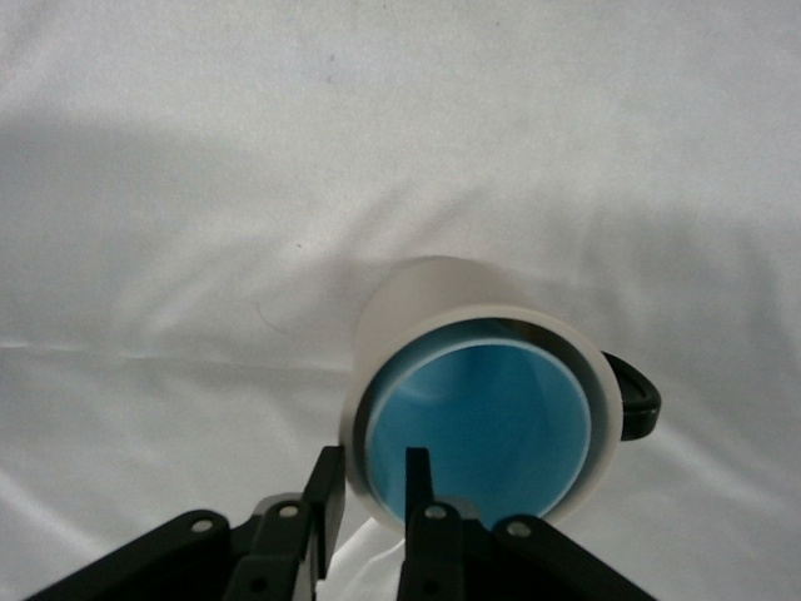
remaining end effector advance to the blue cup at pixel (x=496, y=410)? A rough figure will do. around 5 centimeters
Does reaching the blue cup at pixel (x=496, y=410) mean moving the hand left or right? right
